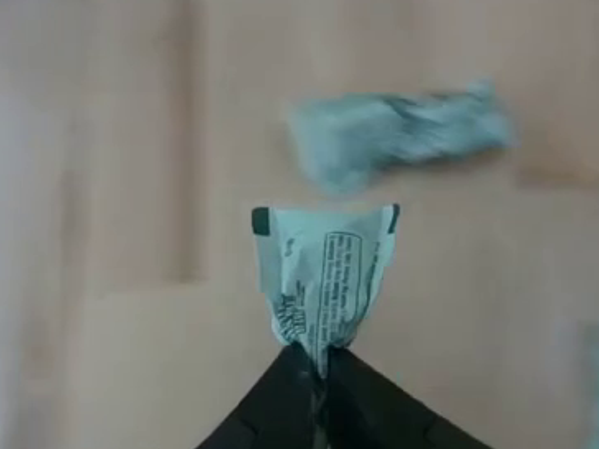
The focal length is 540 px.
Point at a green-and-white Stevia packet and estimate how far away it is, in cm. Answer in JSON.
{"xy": [325, 249], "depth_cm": 10.7}
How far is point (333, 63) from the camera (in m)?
0.160
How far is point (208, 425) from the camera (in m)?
0.144
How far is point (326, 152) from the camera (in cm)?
14.7
